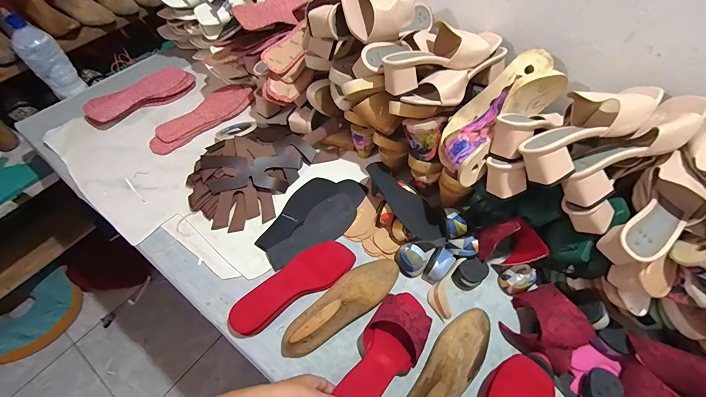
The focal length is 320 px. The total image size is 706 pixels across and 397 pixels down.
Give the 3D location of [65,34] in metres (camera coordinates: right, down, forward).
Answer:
(-0.818, -0.467, 0.917)

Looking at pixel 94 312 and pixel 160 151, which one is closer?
pixel 160 151

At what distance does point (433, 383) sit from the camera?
0.472 m

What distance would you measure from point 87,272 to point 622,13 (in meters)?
1.920

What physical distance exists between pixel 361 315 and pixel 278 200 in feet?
0.979

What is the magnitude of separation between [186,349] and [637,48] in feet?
5.213

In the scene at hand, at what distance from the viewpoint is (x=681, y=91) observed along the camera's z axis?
516 millimetres

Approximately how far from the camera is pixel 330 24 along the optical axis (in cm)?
55.8

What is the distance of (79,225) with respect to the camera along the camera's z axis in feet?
4.188

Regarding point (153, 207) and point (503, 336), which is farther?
point (153, 207)

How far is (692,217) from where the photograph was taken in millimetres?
490

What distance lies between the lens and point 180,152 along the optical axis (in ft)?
2.579

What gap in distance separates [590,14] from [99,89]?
115.1 cm

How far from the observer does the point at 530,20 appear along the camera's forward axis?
583 millimetres

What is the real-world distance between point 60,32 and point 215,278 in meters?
0.938

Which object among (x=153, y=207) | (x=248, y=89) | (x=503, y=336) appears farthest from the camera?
(x=248, y=89)

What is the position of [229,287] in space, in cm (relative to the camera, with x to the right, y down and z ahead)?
(-22.8, 16.5, 59.7)

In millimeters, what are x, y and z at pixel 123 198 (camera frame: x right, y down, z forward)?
(-500, -1, 702)

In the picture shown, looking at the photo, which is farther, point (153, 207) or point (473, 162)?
point (153, 207)

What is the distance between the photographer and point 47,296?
1.284 metres

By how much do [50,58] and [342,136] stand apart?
0.784 m

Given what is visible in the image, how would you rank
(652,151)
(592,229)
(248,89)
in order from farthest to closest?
(248,89) > (592,229) > (652,151)

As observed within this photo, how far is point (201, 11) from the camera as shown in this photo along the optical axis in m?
0.801
